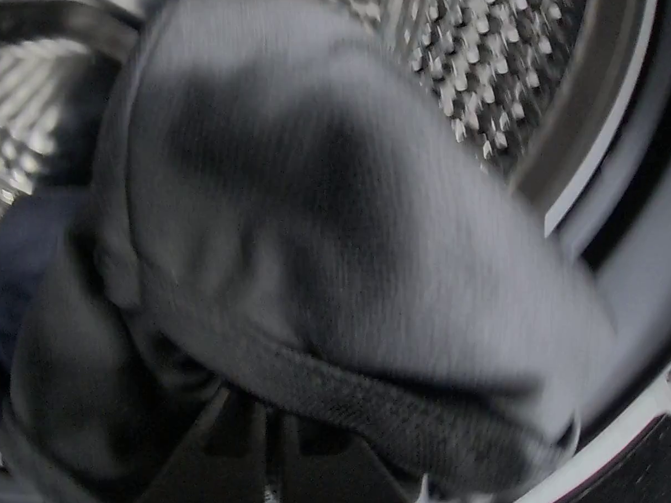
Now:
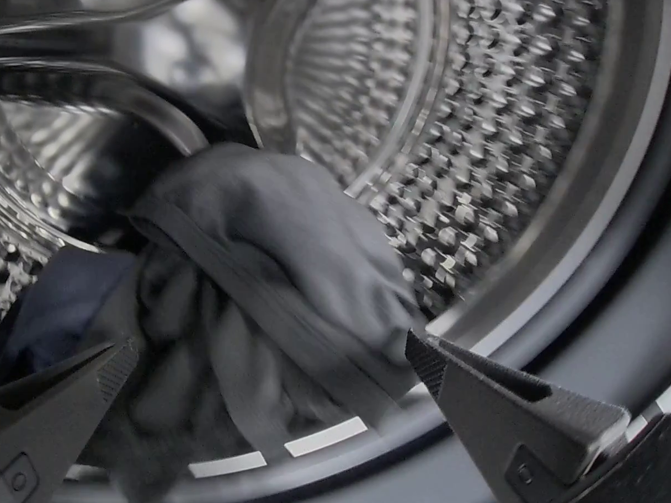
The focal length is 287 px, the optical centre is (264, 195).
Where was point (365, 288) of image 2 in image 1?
moved
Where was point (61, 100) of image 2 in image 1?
[15, 37]
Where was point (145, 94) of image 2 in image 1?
[102, 18]
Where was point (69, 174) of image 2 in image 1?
[27, 123]
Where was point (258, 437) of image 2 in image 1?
moved
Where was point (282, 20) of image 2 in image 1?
out of view
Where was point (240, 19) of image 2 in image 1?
out of view
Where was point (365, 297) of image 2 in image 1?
moved
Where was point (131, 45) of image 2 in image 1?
out of view
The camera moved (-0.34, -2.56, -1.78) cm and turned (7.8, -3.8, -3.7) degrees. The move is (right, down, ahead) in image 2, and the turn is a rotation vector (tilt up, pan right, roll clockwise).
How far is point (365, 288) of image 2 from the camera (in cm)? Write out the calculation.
Match in image 1: it moved, so can't triangulate
Estimated depth ≈ 10.6 cm
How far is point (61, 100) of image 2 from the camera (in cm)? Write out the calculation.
Match in image 1: (15, 37)
Lens distortion: too large to triangulate
Estimated depth ≈ 19.4 cm
